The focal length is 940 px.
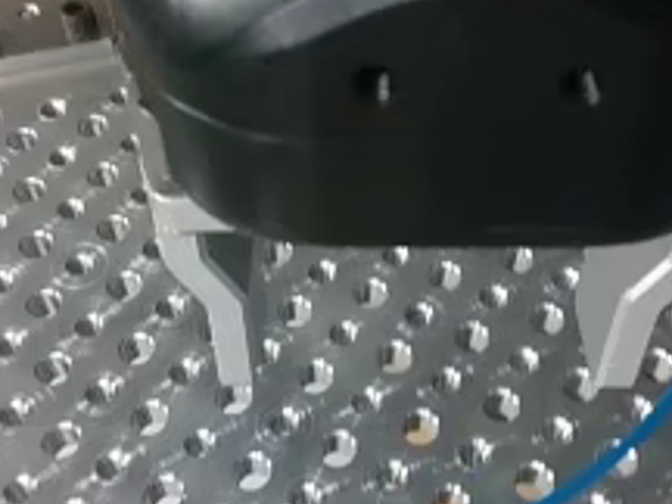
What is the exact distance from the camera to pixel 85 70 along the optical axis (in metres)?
0.296

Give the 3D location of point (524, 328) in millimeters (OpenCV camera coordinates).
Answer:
(47, 19, 234)

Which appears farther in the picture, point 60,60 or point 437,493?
point 60,60

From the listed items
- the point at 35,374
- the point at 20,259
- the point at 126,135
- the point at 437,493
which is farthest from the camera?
the point at 126,135

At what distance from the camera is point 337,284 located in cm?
24.3

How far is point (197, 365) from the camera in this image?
228 mm

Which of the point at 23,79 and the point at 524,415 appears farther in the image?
the point at 23,79

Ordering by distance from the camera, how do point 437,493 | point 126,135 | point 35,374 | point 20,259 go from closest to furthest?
point 437,493 → point 35,374 → point 20,259 → point 126,135

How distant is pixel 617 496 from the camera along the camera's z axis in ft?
0.672

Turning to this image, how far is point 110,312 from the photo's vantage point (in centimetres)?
23.9

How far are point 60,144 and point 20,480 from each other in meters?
0.105

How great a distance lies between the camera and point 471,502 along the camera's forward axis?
0.671 ft

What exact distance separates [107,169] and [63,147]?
0.015m

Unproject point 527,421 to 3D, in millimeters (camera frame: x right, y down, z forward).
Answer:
(45, 39, 217)

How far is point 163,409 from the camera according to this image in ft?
0.725

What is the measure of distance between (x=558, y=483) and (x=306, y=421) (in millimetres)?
59

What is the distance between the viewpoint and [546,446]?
0.213 meters

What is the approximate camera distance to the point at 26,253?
25.3 cm

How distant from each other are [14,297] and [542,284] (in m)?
0.135

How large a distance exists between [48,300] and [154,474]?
0.059m

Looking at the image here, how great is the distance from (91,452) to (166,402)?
0.020 metres

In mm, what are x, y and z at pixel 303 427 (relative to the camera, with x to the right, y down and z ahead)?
(-8, 41, 217)
